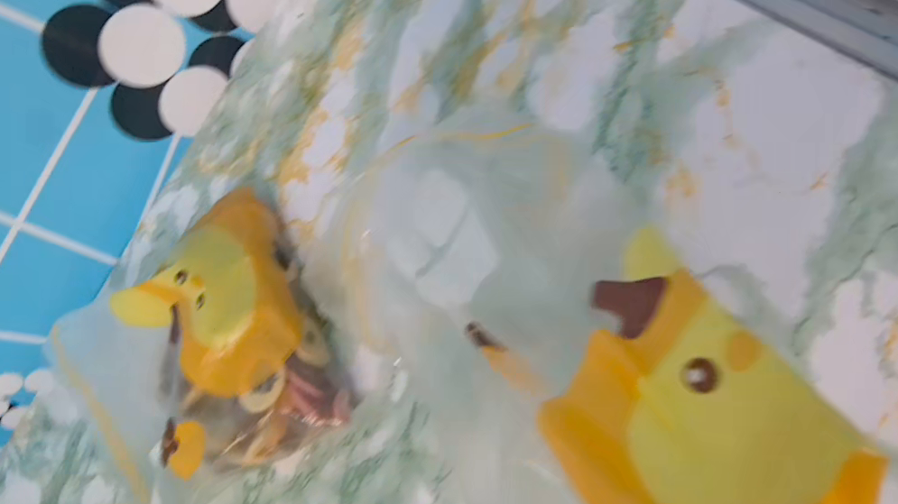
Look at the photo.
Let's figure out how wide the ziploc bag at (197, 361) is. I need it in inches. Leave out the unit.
5
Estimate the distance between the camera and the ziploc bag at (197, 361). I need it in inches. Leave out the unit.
13
